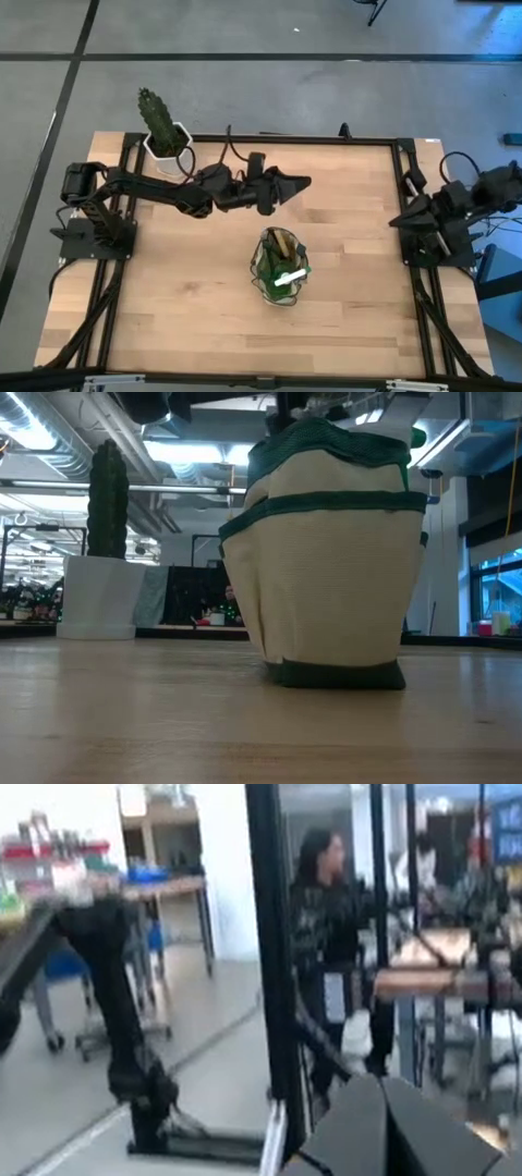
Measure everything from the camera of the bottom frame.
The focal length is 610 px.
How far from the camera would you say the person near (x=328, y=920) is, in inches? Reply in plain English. Along the camera's viewing axis, the person near (x=328, y=920) is 91.9 in out.
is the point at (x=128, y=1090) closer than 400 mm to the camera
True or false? False
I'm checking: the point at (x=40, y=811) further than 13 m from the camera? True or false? False
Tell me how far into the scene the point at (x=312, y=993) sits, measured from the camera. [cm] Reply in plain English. The range from the camera to the point at (x=312, y=993) is 229.1 cm.
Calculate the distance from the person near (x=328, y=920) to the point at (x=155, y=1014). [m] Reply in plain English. Between the person near (x=328, y=920) and the point at (x=155, y=1014), the distance is 2.893 m.
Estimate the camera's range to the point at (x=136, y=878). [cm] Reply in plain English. From the lens, the point at (x=136, y=878) is about 557.5 cm away.
